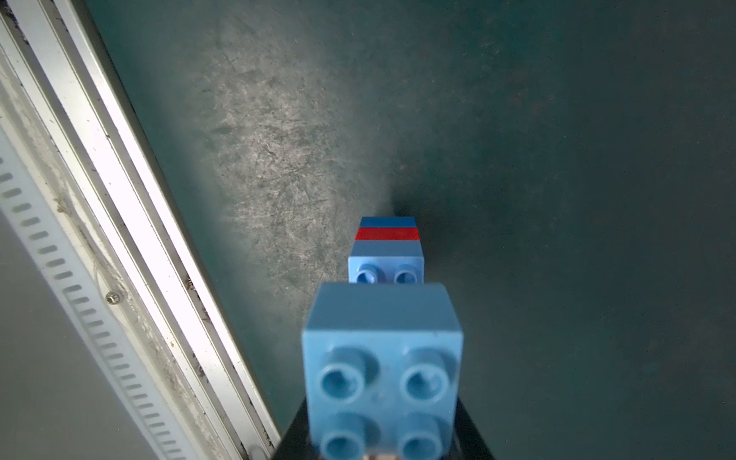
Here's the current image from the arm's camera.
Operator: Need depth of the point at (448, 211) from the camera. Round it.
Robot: 21 centimeters.
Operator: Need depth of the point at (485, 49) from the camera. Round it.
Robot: 18 centimeters.
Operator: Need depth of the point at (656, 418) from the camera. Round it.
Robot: 25 centimeters.
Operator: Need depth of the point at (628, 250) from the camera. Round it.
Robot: 21 centimeters.
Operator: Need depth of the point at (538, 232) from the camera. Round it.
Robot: 21 centimeters.
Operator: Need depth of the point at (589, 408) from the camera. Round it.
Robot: 25 centimeters.
